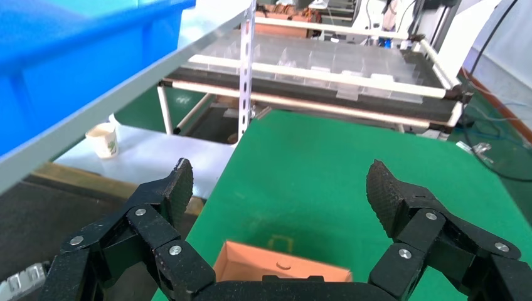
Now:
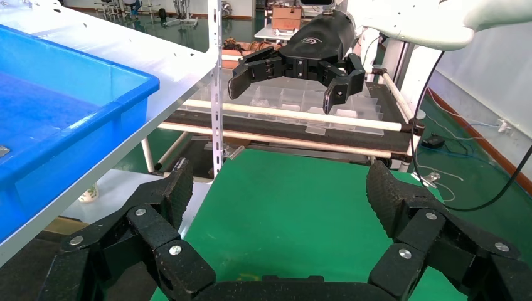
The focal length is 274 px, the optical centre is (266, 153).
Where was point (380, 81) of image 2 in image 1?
[416, 49]
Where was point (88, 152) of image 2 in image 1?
[112, 63]
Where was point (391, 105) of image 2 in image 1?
[428, 73]
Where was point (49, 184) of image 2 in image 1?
[65, 90]
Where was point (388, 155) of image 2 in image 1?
[426, 125]
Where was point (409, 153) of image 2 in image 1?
[451, 124]
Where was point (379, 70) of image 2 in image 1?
[416, 36]
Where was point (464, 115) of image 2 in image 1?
[498, 94]
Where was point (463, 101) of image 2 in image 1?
[499, 79]
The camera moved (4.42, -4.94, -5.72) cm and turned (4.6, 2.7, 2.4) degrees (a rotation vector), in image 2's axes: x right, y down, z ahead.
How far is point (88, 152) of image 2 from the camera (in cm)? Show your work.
Match in image 1: (112, 63)
Lens distortion: small
Corrected for the turn = (112, 63) rotated by (-4.6, -2.7, -2.4) degrees = (95, 91)
Shift in y = 91 − 152 = -61 px
Pixels from centre = 91 − 153 = -62 px
Depth = (focal length × move down − pixels from centre × move ahead) / shift = (274 × (-4.94) − (-62) × (-5.72)) / (-61) = (-1353.56 − 354.64) / (-61) = -1708.2 / (-61) = 28.0 cm
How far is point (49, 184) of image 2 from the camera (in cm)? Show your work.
Match in image 1: (65, 90)
Lens distortion: small
Corrected for the turn = (65, 90) rotated by (-4.6, -2.7, -2.4) degrees = (45, 120)
Shift in y = 120 − 184 = -64 px
Pixels from centre = 120 − 153 = -33 px
Depth = (focal length × move down − pixels from centre × move ahead) / shift = (274 × (-4.94) − (-33) × (-5.72)) / (-64) = (-1353.56 − 188.76) / (-64) = -1542.32 / (-64) = 24.1 cm
